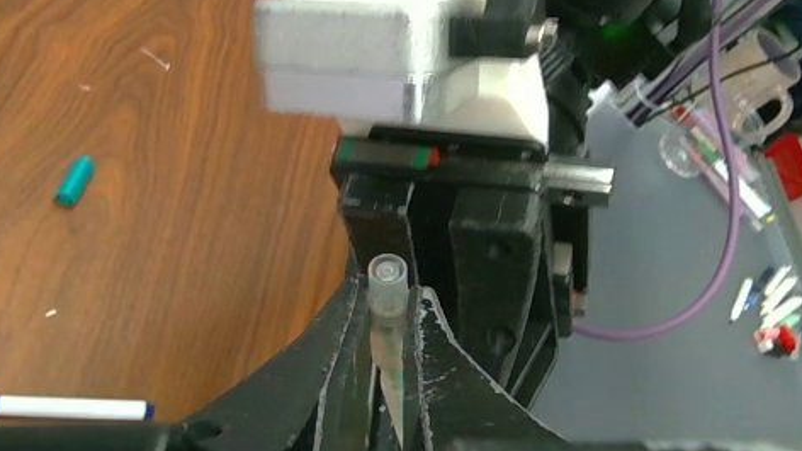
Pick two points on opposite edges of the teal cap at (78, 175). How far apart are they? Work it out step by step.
Actual size ≈ 3.4 cm
Edge pixels: (62, 206), (89, 157)
Size in the image = sqrt((89 - 62)^2 + (206 - 157)^2) = 56 px
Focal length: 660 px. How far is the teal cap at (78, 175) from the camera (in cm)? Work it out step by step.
Distance from the camera = focal length * actual size / size in the image = 660 * 3.4 / 56 = 40.1 cm
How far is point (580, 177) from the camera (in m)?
0.173
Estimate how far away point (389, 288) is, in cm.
13.0
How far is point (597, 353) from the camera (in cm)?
55.0
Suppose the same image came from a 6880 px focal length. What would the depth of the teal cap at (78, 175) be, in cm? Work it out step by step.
Distance from the camera = focal length * actual size / size in the image = 6880 * 3.4 / 56 = 417.7 cm
